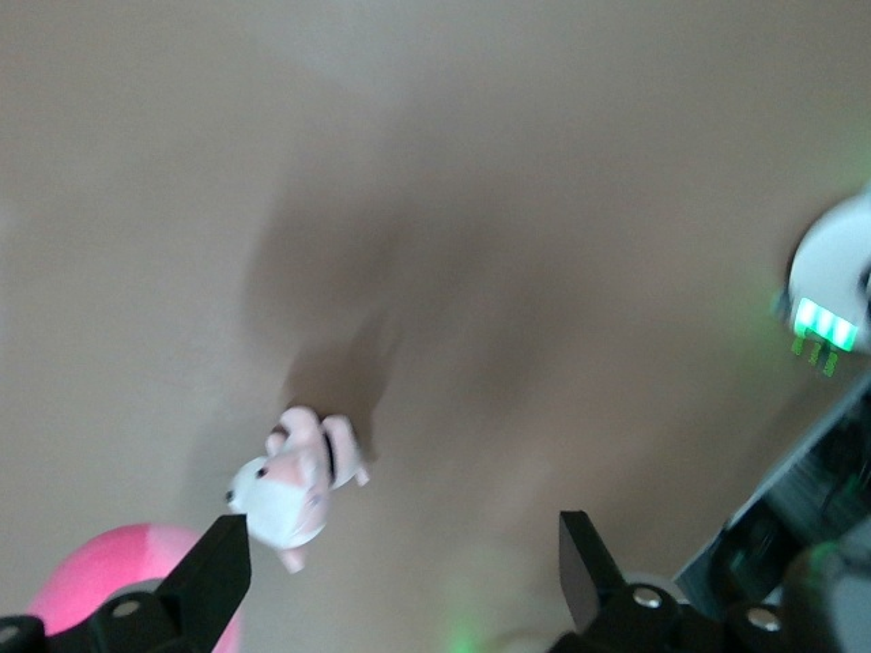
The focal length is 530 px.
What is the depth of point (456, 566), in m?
0.884
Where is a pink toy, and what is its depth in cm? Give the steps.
Pixel: (313, 456)
Endpoints: (256, 538), (346, 418)
Size in the image = sqrt((346 - 256)^2 + (538 - 418)^2) = 150 px
Actual size ≈ 18.4 cm
Depth = focal length * actual size / size in the image = 530 * 18.4 / 150 = 65.0 cm
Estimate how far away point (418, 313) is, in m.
0.652
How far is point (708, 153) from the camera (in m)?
0.579
